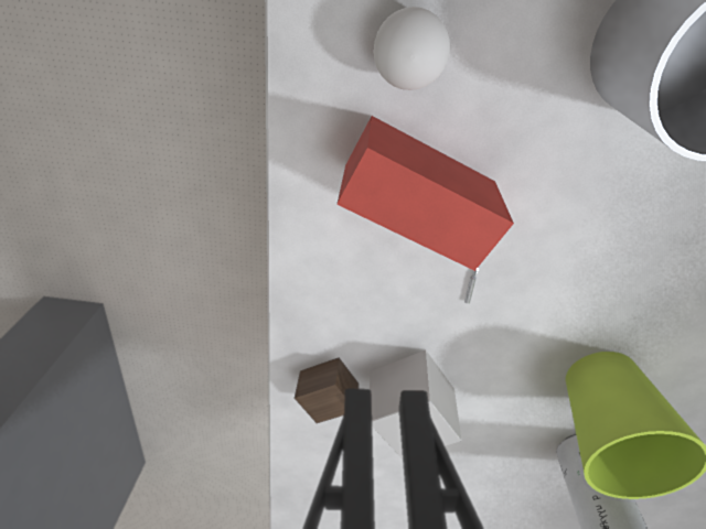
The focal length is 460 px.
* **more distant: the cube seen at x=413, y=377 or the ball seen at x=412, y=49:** cube
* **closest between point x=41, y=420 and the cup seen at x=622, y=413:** cup seen at x=622, y=413
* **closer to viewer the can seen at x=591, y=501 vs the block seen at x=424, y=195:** block
